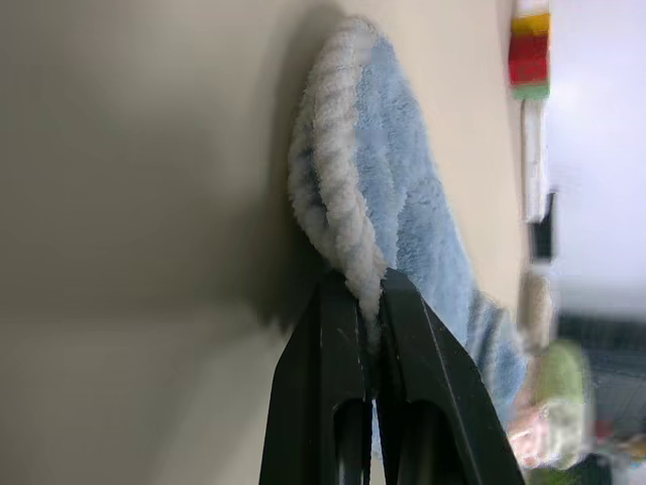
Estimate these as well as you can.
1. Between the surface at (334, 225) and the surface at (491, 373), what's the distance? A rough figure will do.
around 20 cm
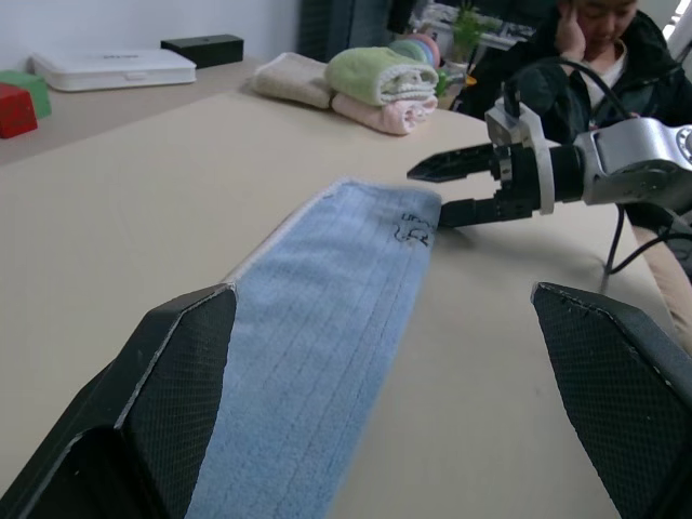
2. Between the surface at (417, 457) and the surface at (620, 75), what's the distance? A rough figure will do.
around 128 cm
